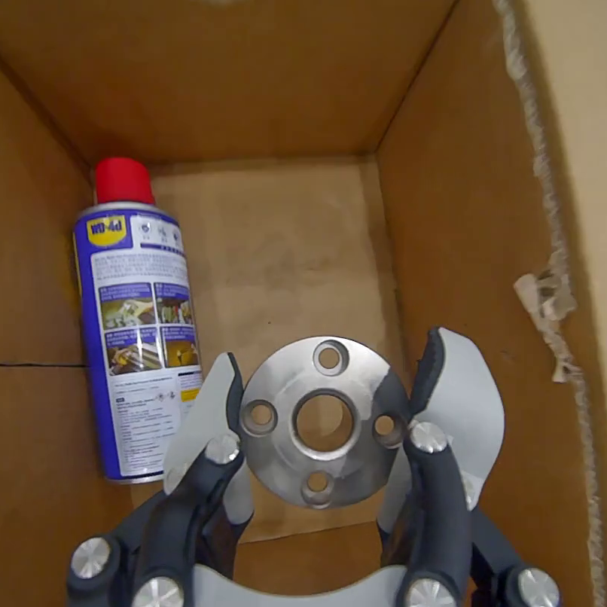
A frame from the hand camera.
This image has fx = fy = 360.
Seen from the camera, in which direction would pushing the spray can at (137, 338) sideways first bring it nearer to the round metal flange at (324, 422): right or left?
=> Right
If a tracker's offset is estimated x minus true x (rightward positive), and it put the estimate on the round metal flange at (324, 422) when the truth was the spray can at (137, 338), is the offset negative or positive?
=> Positive
